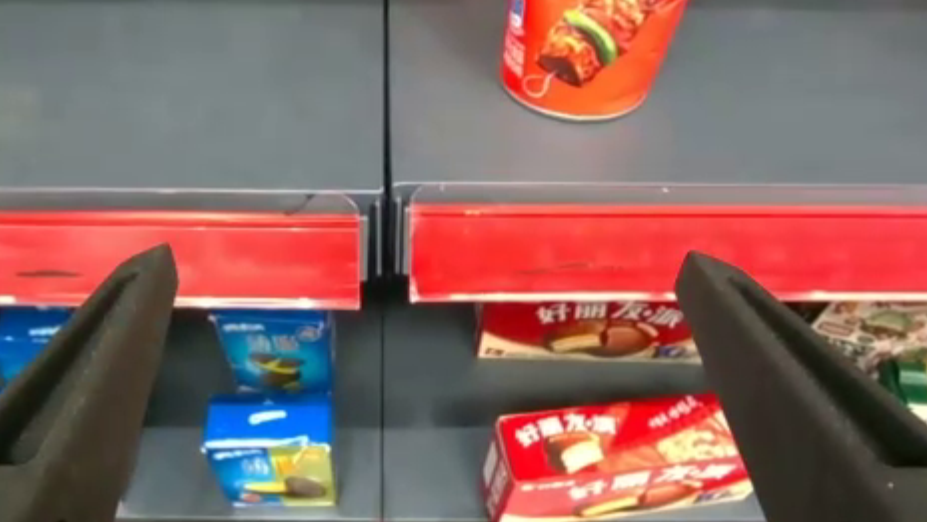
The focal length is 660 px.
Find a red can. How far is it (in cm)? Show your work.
Pixel: (598, 13)
Edge pixels: (506, 26), (676, 26)
Size in pixels = 676 - 506 = 170 px
Physical size ≈ 6.4 cm
Depth = focal length * physical size / size in pixels = 660 * 6.4 / 170 = 24.8 cm
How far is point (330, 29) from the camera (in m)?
0.317
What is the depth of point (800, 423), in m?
0.088
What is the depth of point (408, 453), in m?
0.607
